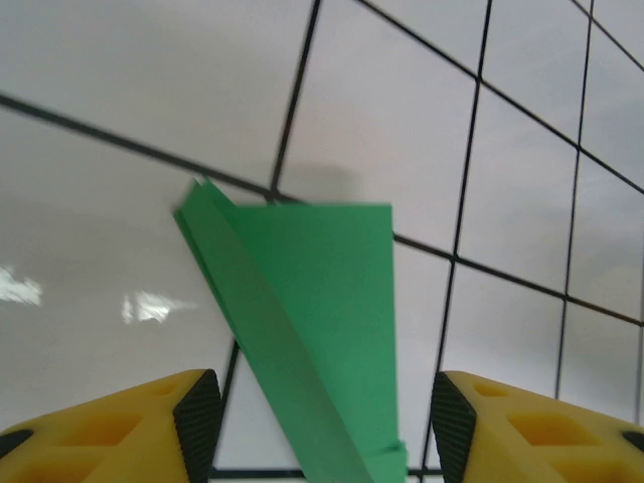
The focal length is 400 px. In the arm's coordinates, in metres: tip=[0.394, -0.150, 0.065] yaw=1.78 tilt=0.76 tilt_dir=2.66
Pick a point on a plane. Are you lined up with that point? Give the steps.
Plane: at (322, 303)
Where the gripper would land if lowered vertically: (249, 355)
Gap right in the image ≈ 0.024 m
Gap up in the image ≈ 0.017 m
Image right, in the arm's axes = (cos(yaw), sin(yaw)) = (cos(1.78), sin(1.78)) = (-0.208, 0.978)
Image up, in the arm's axes = (-sin(yaw), cos(yaw)) = (-0.978, -0.208)
Move = gap right · image right + gap up · image up = 0.024 · (-0.208, 0.978) + 0.017 · (-0.978, -0.208) = (-0.022, 0.020) m
New position = tip + move = (0.394, -0.150) + (-0.022, 0.020) = (0.372, -0.130) m
Length of the move = √((-0.022)² + 0.020²) = 0.030 m
Lined up (within 0.02 m)? 0.030 ≥ 0.02, so no
